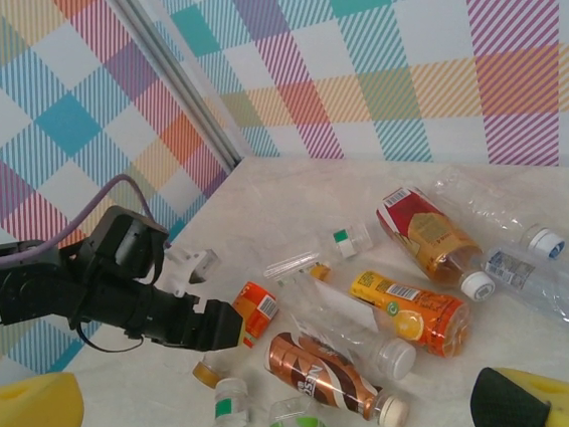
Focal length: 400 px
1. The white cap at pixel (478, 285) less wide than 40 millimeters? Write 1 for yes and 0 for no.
1
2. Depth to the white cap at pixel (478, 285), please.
42.0 centimeters.
